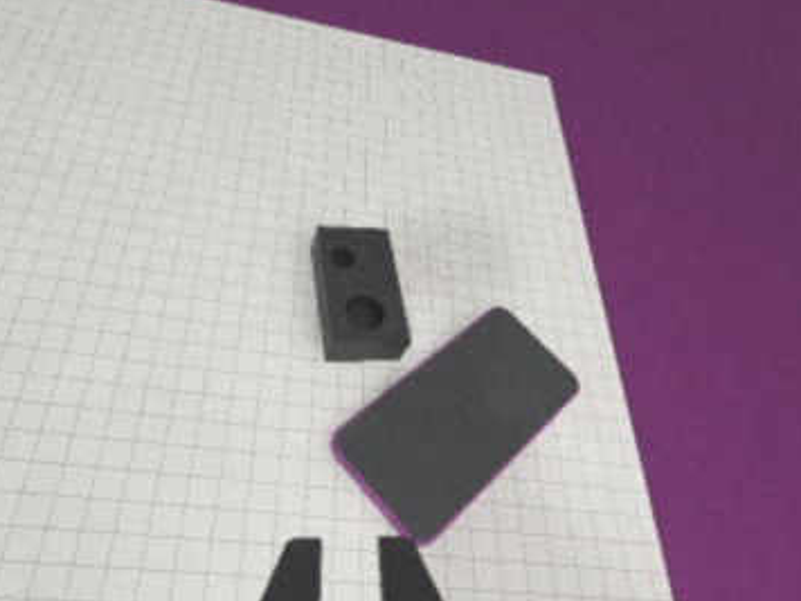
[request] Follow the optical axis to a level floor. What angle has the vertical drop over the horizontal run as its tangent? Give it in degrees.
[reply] roughly 52°
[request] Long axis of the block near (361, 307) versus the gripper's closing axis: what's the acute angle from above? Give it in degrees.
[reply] roughly 83°
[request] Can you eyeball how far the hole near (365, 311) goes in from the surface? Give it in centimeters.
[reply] roughly 1.3 centimetres
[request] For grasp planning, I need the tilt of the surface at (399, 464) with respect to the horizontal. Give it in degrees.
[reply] roughly 0°
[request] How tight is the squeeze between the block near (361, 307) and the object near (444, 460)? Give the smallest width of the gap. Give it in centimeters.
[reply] roughly 1.0 centimetres
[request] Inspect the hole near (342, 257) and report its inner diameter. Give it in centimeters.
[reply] roughly 1.5 centimetres
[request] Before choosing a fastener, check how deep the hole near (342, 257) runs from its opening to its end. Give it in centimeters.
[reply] roughly 1.0 centimetres
